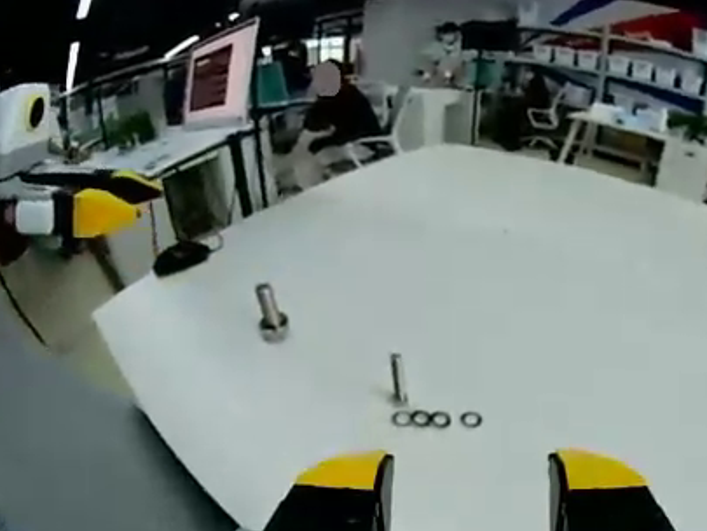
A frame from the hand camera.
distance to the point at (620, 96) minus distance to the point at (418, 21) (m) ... -1.4
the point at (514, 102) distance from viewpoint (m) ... 4.2
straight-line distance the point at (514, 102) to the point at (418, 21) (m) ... 2.3
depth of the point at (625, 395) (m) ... 0.3
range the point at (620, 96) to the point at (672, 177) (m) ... 2.6
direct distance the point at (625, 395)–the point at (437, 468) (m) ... 0.2
